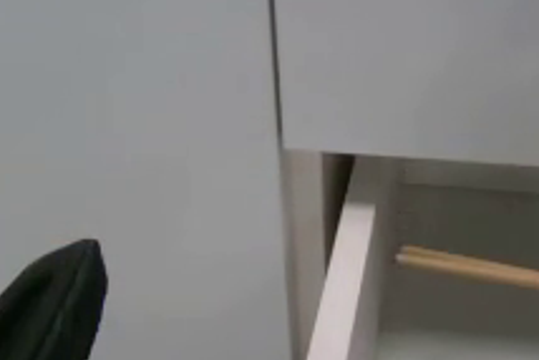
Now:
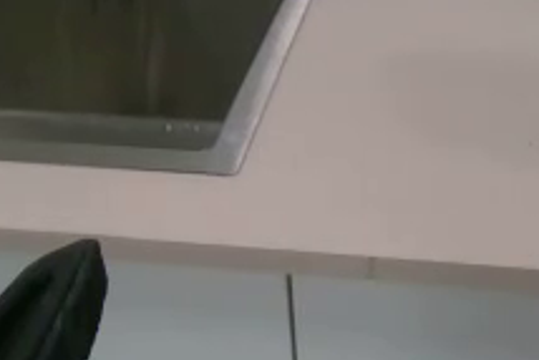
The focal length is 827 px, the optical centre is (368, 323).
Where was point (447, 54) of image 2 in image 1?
out of view
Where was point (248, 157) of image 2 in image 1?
out of view
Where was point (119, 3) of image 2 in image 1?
out of view
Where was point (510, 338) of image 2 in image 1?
out of view
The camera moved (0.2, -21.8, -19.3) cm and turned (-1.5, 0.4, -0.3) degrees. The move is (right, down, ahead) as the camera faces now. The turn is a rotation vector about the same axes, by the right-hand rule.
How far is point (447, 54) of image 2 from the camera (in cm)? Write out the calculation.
Match in image 1: out of view, so can't triangulate
Estimated depth ≈ 63.7 cm
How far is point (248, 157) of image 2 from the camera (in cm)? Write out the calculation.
Match in image 1: out of view, so can't triangulate
Estimated depth ≈ 51.8 cm
